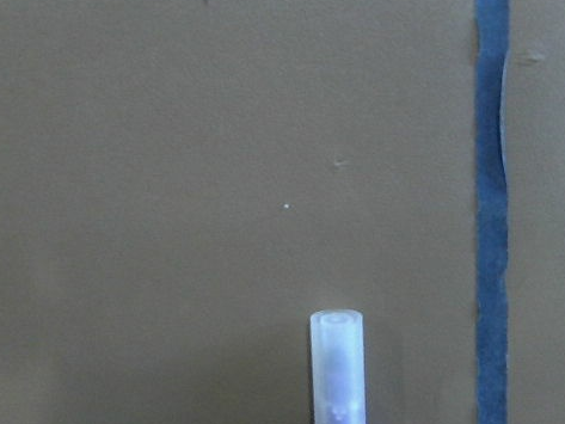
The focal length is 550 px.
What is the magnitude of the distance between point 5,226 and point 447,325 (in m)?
0.14

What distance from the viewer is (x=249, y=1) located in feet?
0.52

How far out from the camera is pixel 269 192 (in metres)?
0.17

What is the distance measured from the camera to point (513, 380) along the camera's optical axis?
17.7 cm

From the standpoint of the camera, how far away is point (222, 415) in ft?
0.58

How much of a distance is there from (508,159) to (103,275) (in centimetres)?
12.7

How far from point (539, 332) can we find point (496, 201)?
44 millimetres

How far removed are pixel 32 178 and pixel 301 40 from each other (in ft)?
0.29

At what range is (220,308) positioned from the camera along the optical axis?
0.17 m

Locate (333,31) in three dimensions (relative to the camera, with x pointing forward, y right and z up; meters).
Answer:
(0.159, 0.015, 0.052)

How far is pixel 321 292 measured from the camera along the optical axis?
0.17 metres

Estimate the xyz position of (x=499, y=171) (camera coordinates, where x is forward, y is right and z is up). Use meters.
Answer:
(0.167, 0.065, 0.012)

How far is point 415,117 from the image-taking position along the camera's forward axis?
163 mm

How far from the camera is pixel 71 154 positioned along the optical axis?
16.3 cm

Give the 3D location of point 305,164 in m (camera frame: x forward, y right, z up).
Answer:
(0.165, 0.007, 0.014)

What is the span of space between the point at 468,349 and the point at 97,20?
150 mm

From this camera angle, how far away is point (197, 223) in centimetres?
16.7

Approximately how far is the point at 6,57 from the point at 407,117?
11.8 cm
